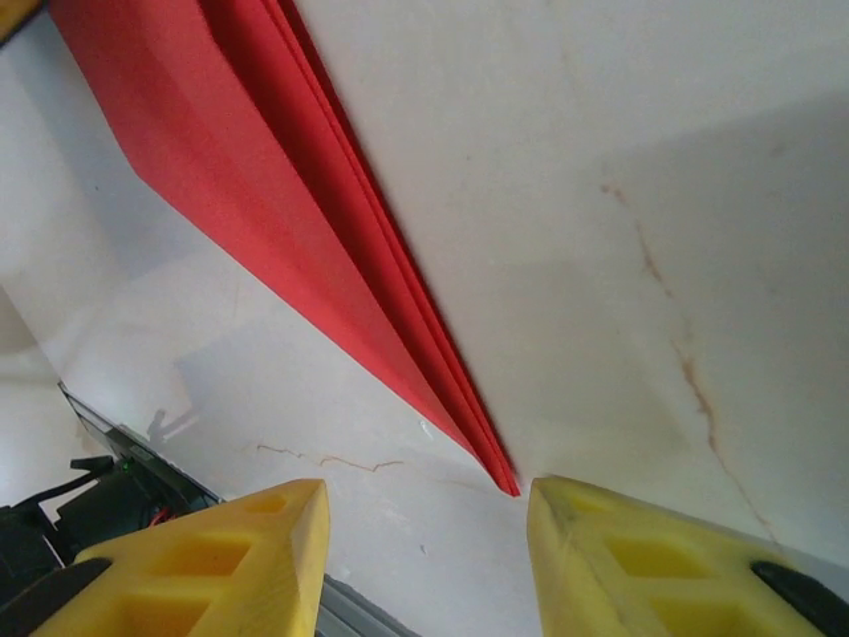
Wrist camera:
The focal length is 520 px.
Distance from the claw tips to the red paper sheet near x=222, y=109 is estimated at 86 mm.
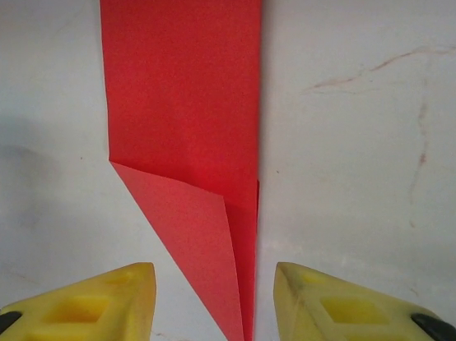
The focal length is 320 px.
Distance from the claw tips to the red paper near x=180, y=25 is estimated at 115 mm.
